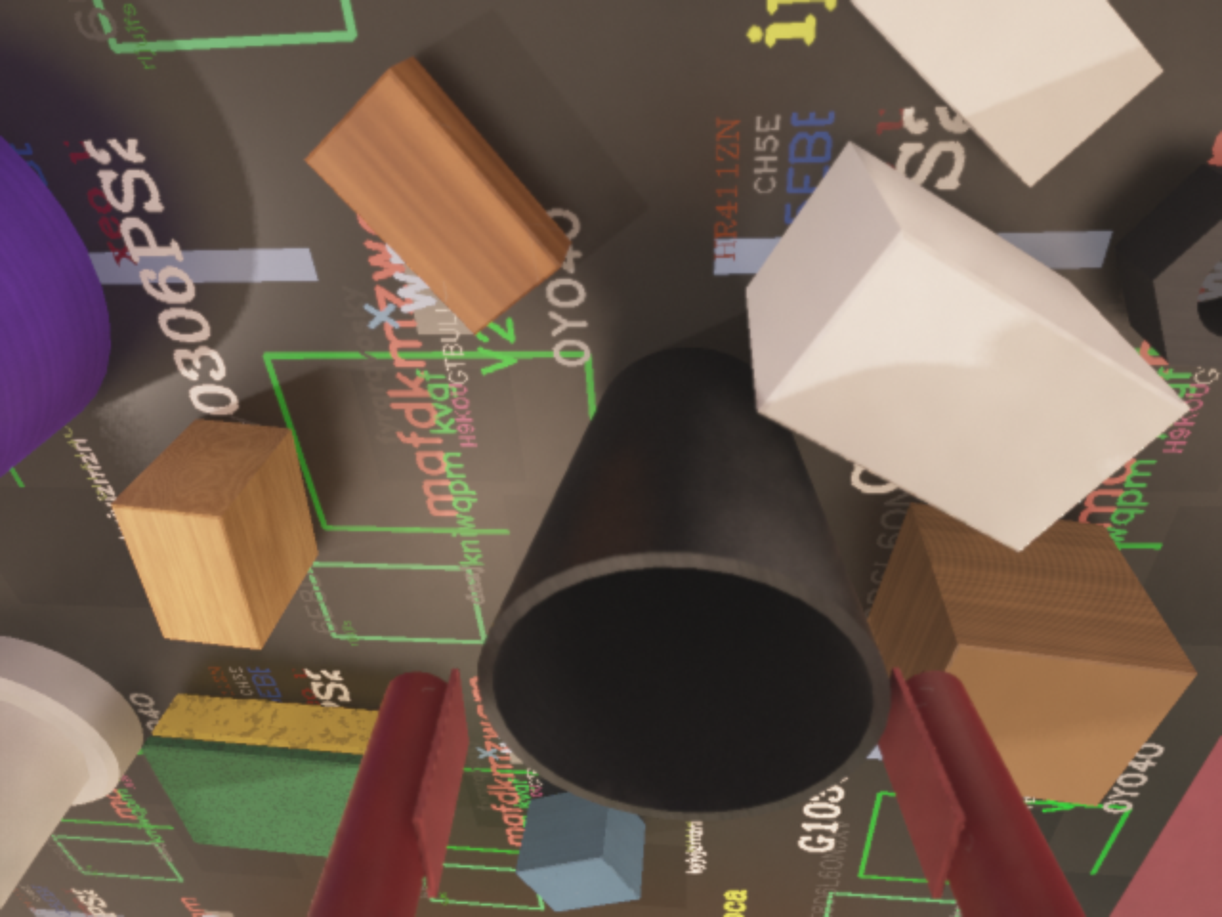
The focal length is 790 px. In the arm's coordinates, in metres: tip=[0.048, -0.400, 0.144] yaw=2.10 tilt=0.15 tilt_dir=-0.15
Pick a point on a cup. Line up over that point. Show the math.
Cup: pixel (686, 644)
Where the gripper would land: (684, 449)
Error right in the image ~ 0.003 m
Error up in the image ~ -0.026 m
Image right, in the arm's axes = (cos(yaw), sin(yaw)) = (cos(2.10), sin(2.10)) = (-0.505, 0.863)
Image up, in the arm's axes = (-sin(yaw), cos(yaw)) = (-0.863, -0.505)
Move = error right * image right + error up * image up = 0.003 * (-0.505, 0.863) + (-0.026) * (-0.863, -0.505) = (0.021, 0.016) m
Target = tip + move = (0.048, -0.400) + (0.021, 0.016) = (0.069, -0.384) m
Distance to move = sqrt(0.021**2 + 0.016**2) = 0.026 m
Lined up already (within 0.02 m)? 0.026 >= 0.02, so no
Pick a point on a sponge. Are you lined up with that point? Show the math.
Sponge: pixel (258, 768)
Where the gripper would land: (684, 449)
Error right in the image ~ -0.154 m
Error up in the image ~ -0.142 m
Image right, in the arm's axes = (cos(yaw), sin(yaw)) = (cos(2.10), sin(2.10)) = (-0.505, 0.863)
Image up, in the arm's axes = (-sin(yaw), cos(yaw)) = (-0.863, -0.505)
Move = error right * image right + error up * image up = -0.154 * (-0.505, 0.863) + (-0.142) * (-0.863, -0.505) = (0.200, -0.061) m
Target = tip + move = (0.048, -0.400) + (0.200, -0.061) = (0.248, -0.461) m
Distance to move = sqrt(0.200**2 + (-0.061)**2) = 0.209 m
Lined up (within 0.02 m)? 0.209 >= 0.02, so no
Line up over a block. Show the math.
Block: pixel (944, 356)
Where the gripper would land: (684, 449)
Error right in the image ~ 0.045 m
Error up in the image ~ 0.061 m
Image right, in the arm's axes = (cos(yaw), sin(yaw)) = (cos(2.10), sin(2.10)) = (-0.505, 0.863)
Image up, in the arm's axes = (-sin(yaw), cos(yaw)) = (-0.863, -0.505)
Move = error right * image right + error up * image up = 0.045 * (-0.505, 0.863) + 0.061 * (-0.863, -0.505) = (-0.075, 0.008) m
Target = tip + move = (0.048, -0.400) + (-0.075, 0.008) = (-0.027, -0.392) m
Distance to move = sqrt((-0.075)**2 + 0.008**2) = 0.075 m
Lined up already (within 0.02 m)? 0.075 >= 0.02, so no
